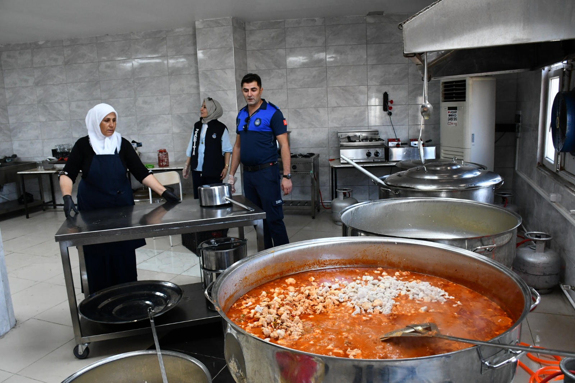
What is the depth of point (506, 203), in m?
4.69
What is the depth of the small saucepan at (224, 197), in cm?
289.3
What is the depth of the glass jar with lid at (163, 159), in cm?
637.5
